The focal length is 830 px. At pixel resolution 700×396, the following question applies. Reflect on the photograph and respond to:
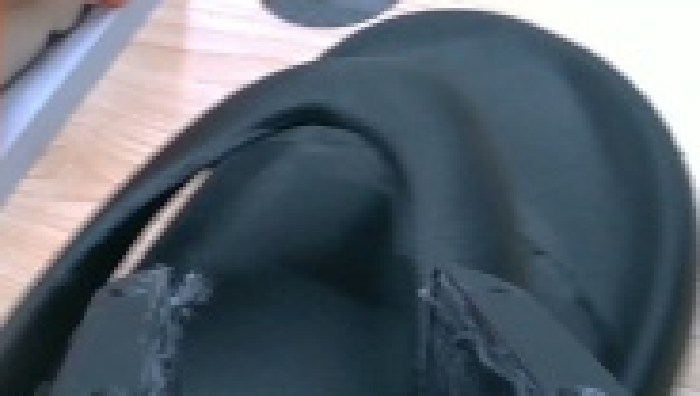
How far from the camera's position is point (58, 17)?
24.6 centimetres

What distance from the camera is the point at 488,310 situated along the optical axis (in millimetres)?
94

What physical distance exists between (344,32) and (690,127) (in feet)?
0.333

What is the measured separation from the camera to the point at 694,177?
0.222 meters

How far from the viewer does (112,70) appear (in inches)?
10.21

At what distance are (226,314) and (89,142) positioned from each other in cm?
8.5

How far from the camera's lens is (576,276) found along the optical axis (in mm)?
192

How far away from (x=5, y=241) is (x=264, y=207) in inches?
2.98

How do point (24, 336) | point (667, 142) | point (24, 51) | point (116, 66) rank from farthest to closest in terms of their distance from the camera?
point (116, 66), point (24, 51), point (667, 142), point (24, 336)

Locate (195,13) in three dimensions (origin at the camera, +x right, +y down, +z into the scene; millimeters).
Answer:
(-51, -60, 276)

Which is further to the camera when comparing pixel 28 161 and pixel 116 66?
pixel 116 66

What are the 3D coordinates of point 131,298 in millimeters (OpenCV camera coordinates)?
(-25, 12, 93)

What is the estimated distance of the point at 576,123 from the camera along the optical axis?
0.219 m

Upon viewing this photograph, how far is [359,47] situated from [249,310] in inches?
3.91

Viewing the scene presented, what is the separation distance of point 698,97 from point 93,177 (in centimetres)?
16.7

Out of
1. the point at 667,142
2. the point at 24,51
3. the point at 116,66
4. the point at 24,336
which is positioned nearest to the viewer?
the point at 24,336

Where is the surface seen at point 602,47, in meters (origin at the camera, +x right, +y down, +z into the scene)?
(0.071, -0.042, 0.255)

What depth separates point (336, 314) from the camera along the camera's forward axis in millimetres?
179

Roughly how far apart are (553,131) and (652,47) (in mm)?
56

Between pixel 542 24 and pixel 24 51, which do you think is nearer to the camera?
pixel 24 51

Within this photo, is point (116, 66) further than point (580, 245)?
Yes

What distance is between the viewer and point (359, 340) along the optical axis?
17.5 cm

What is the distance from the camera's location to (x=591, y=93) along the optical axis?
0.735 feet
